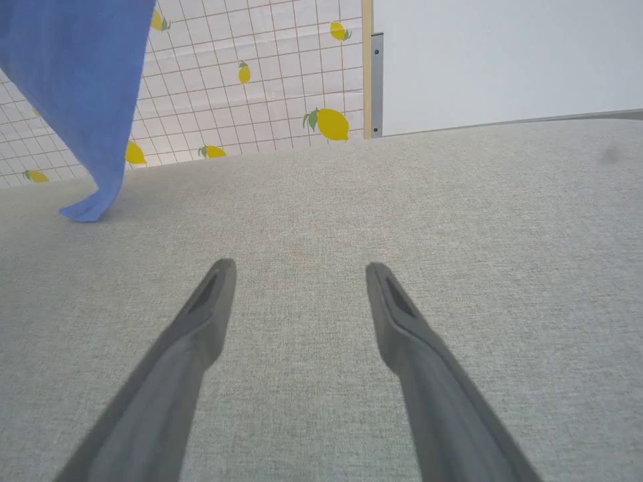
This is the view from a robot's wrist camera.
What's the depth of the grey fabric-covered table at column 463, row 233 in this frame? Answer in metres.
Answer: 0.242 m.
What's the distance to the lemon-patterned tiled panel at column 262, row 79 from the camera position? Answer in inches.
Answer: 31.6 in.
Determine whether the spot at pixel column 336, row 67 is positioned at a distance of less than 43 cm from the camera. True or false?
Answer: False.
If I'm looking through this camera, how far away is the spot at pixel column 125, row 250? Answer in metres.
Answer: 0.257 m.
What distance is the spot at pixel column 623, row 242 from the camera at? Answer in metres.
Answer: 0.229 m.
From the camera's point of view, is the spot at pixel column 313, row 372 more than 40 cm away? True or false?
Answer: False.
